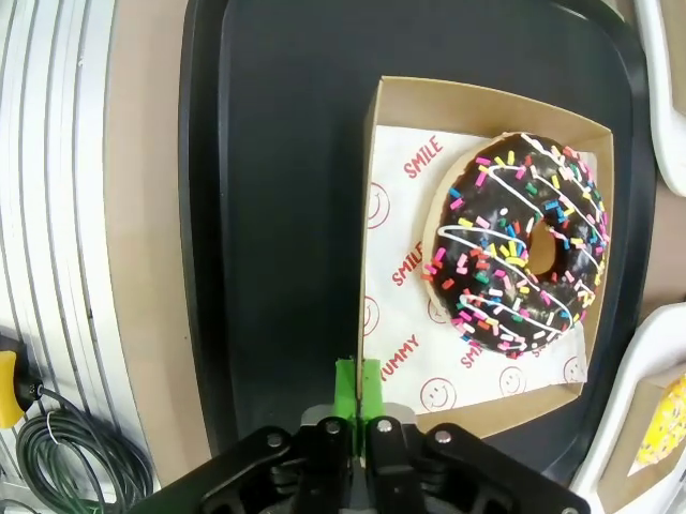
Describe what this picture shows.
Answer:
A gripper with green fingertips holds the edge of a cardboard box containing a chocolate-frosted donut with colorful sprinkles, on a black tray.
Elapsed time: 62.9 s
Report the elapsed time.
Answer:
The elapsed time is 62.9 s.
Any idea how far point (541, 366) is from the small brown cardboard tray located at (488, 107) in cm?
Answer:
12.9 centimetres.
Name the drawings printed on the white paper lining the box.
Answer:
Red smiley faces
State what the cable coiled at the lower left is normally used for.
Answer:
It is normally used to carry electrical power or signals to a device.
